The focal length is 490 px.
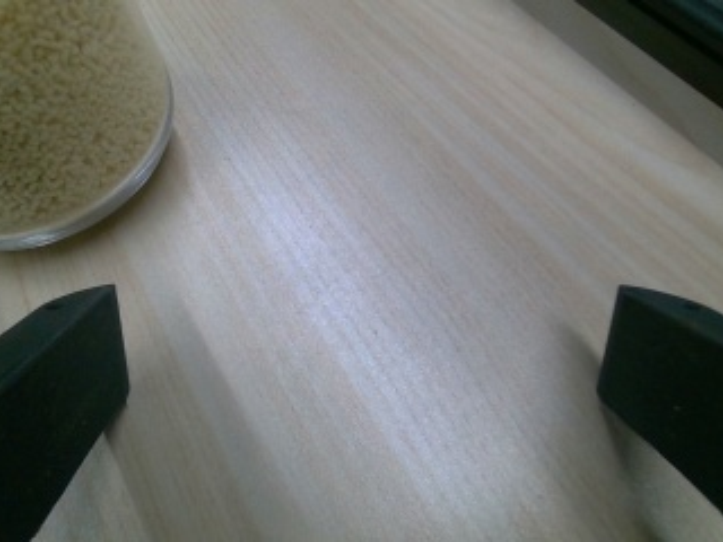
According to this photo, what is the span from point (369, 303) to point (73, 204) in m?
0.091

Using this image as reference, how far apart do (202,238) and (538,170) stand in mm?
112

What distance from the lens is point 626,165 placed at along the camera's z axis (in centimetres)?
16.8

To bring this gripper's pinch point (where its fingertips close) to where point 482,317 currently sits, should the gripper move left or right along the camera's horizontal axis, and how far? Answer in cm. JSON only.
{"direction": "right", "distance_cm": 3.5}

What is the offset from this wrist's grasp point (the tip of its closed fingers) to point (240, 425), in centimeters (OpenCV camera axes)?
(-3.1, 3.5, 1.5)

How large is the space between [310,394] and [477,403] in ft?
0.146

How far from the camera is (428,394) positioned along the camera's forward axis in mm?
134

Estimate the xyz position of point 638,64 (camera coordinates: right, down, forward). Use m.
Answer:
(0.101, -0.076, 0.189)

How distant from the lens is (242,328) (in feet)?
0.460

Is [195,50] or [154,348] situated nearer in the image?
[154,348]

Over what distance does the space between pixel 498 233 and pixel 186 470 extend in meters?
0.112

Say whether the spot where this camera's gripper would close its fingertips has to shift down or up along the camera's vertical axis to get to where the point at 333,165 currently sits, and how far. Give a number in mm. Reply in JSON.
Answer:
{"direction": "up", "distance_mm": 42}

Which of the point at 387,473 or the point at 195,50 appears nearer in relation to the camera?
the point at 387,473

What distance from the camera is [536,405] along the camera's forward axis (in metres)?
0.134

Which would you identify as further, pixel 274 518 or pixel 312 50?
pixel 312 50

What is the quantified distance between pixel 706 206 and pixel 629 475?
89 millimetres

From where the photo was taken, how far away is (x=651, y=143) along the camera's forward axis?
0.567 ft

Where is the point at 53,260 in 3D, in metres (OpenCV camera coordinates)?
(-0.099, -0.003, 0.148)

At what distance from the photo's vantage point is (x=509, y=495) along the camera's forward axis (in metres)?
0.123

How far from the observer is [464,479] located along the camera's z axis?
0.408 ft

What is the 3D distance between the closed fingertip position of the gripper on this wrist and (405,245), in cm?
4.6

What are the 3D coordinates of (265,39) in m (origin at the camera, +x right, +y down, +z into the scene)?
(-0.039, -0.093, 0.194)

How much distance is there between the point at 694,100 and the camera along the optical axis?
181 mm

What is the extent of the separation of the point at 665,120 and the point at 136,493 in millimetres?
202

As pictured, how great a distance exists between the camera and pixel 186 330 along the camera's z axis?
13.9cm
